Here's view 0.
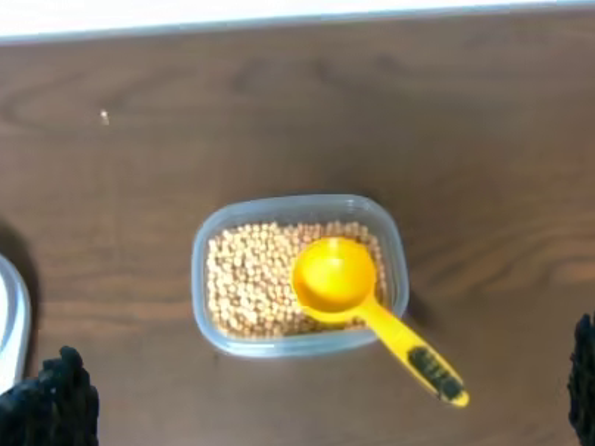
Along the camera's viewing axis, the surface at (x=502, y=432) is 37.9cm out.
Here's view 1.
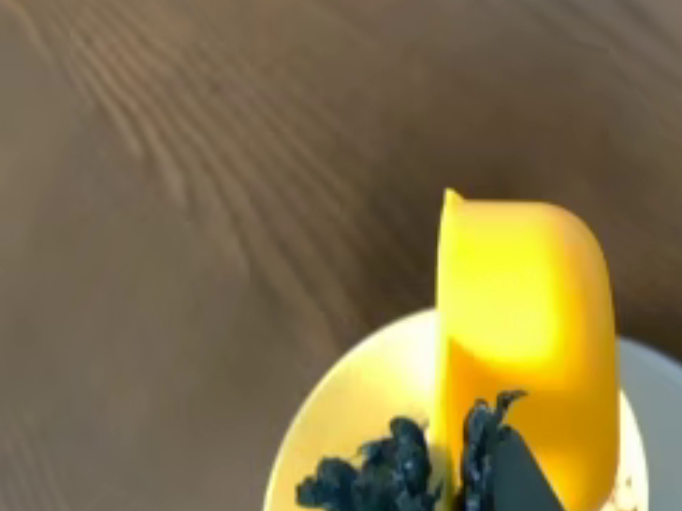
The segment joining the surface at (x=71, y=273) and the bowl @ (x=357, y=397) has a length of 27.2cm.
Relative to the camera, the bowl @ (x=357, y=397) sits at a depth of 31.0cm.
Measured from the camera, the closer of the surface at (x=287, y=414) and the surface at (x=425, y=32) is the surface at (x=287, y=414).
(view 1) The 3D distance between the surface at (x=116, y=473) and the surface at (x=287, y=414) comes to 9.1cm.
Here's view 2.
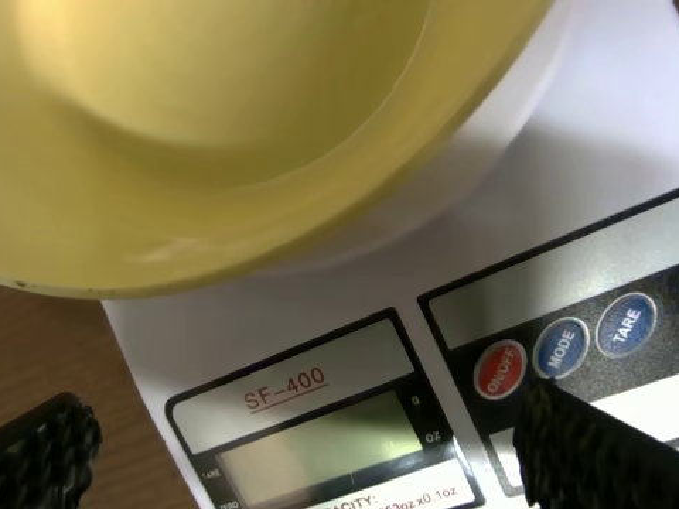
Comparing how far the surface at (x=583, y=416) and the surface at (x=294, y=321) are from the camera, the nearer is the surface at (x=583, y=416).
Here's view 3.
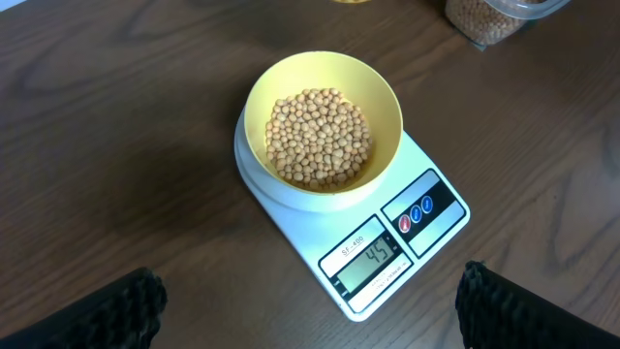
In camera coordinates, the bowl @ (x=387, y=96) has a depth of 25.2cm.
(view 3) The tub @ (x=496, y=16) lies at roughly 33.7cm from the camera.
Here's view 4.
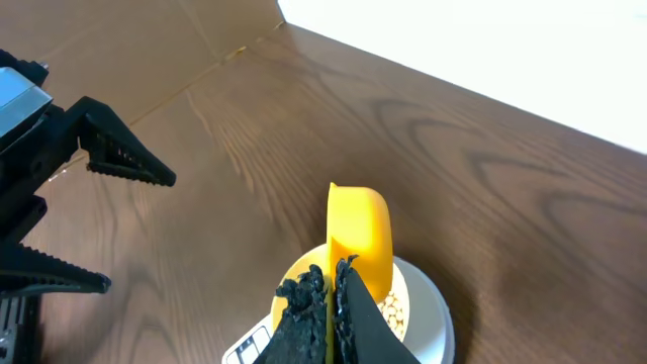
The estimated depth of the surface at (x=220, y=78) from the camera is 84.1cm.
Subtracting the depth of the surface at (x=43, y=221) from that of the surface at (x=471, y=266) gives -36.2cm.
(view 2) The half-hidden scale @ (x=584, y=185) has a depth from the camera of 10.5cm.
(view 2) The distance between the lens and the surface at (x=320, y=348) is 11.5cm.
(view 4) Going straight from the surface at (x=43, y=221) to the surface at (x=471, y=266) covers 82.8cm.
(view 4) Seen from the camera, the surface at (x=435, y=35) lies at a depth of 48.6cm.
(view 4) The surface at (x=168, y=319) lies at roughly 42.1cm from the camera.
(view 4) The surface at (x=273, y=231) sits 45.3cm from the camera.
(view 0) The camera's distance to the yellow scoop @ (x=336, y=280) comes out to 36.7cm.
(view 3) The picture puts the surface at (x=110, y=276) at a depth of 26.3cm.
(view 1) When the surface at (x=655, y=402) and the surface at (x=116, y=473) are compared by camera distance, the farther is the surface at (x=116, y=473).
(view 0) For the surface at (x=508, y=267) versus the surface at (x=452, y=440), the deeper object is the surface at (x=508, y=267).
